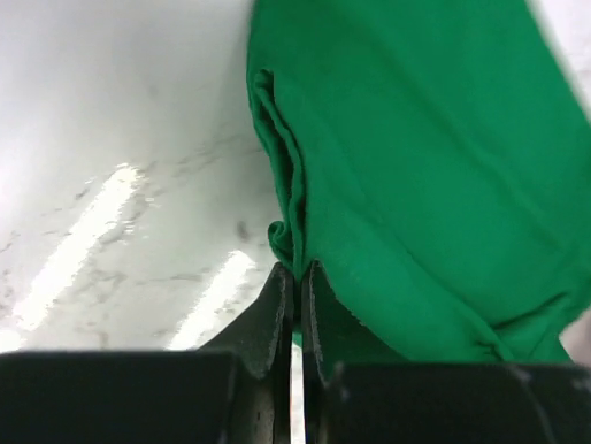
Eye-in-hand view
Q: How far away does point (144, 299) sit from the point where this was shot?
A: 234mm
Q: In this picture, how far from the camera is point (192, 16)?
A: 192mm
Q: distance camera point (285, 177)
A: 221mm
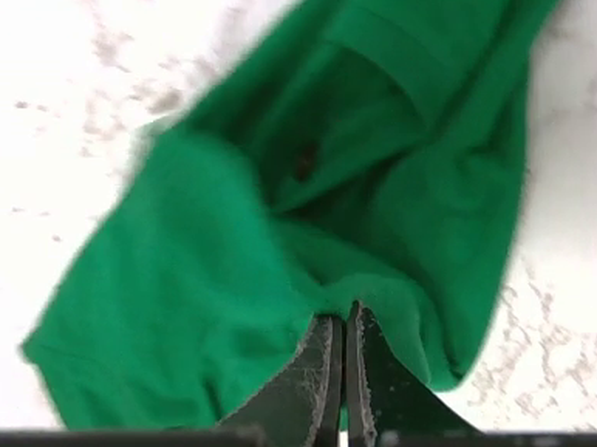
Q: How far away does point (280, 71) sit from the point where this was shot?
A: 286mm
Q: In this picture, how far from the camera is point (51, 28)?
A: 381mm
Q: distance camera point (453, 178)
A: 258mm
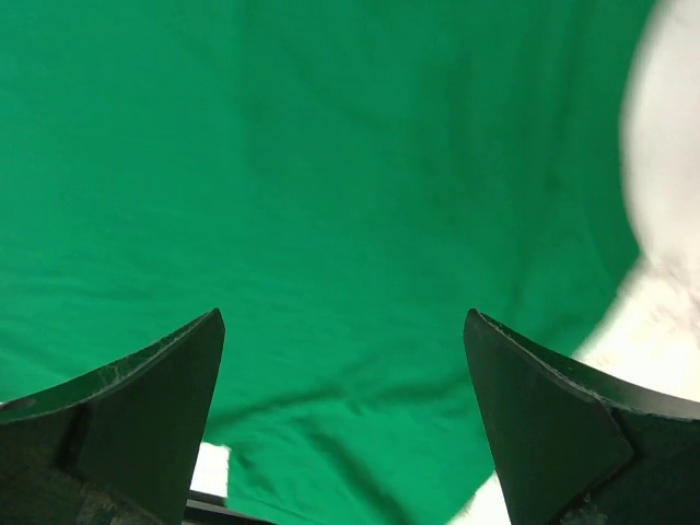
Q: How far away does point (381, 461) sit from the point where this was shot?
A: 289mm
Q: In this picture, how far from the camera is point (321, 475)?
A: 306mm
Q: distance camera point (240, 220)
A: 258mm
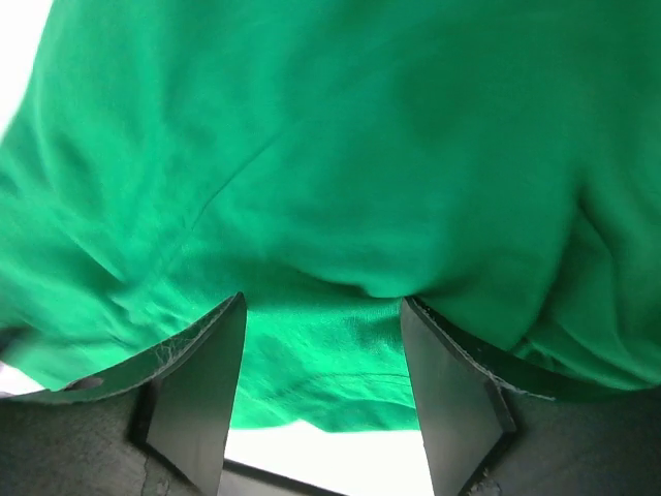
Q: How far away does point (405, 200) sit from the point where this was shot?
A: 123mm
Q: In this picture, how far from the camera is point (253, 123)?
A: 128mm
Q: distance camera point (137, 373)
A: 80mm
